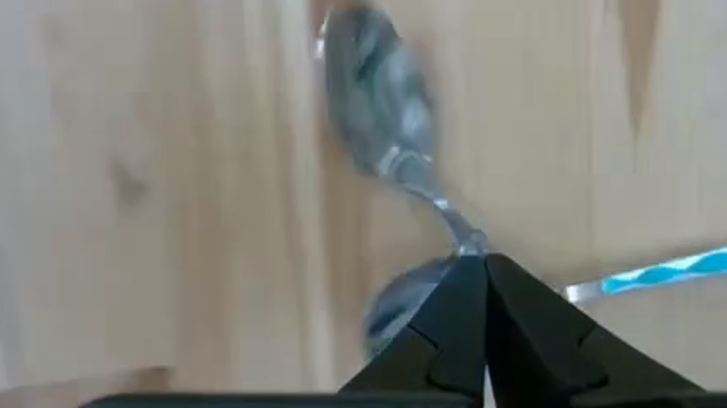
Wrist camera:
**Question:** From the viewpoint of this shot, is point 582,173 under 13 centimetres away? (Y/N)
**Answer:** N.

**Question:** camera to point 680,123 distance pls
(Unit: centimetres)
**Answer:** About 18 centimetres.

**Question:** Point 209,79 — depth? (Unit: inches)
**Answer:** Point 209,79 sits about 6 inches away.

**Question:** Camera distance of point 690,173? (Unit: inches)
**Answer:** Depth: 7 inches.

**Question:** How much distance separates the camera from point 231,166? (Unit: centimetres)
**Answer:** The depth is 16 centimetres.

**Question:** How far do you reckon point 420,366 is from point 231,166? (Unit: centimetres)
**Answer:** Best guess: 11 centimetres.

